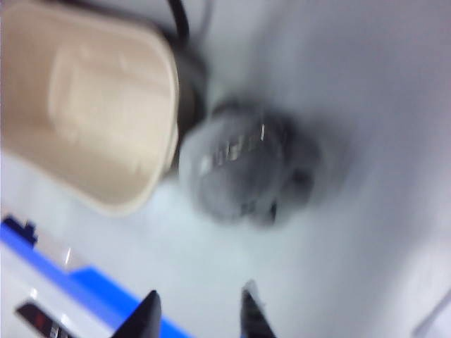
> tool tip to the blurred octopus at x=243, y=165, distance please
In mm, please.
76mm
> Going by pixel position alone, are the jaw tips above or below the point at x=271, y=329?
above
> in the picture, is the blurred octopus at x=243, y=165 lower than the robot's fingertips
no
